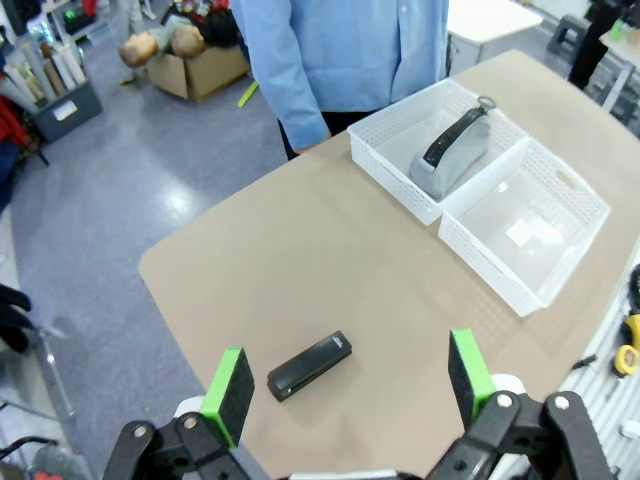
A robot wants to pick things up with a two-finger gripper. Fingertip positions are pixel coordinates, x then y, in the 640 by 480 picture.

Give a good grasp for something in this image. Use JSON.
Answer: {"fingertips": [[297, 351], [320, 383]]}

